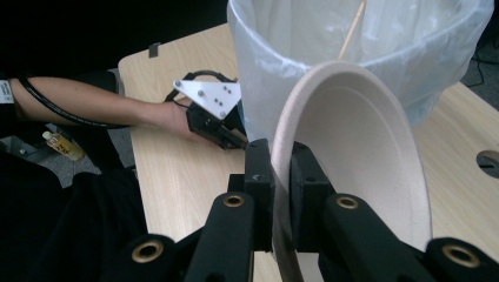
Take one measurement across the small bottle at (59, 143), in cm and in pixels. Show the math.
Real size: about 18.5 cm
Endpoints: (44, 133), (81, 157)
Size in the image = sqrt((81 - 44)^2 + (157 - 133)^2) = 44 px
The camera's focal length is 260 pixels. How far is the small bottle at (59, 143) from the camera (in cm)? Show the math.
Depth = focal length * real size / size in the image = 260 * 18.5 / 44 = 109.3 cm
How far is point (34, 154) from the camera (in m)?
1.28
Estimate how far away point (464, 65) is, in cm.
21.5
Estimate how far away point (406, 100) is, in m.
0.23
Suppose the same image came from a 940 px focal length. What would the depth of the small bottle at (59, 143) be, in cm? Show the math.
Depth = focal length * real size / size in the image = 940 * 18.5 / 44 = 395.2 cm
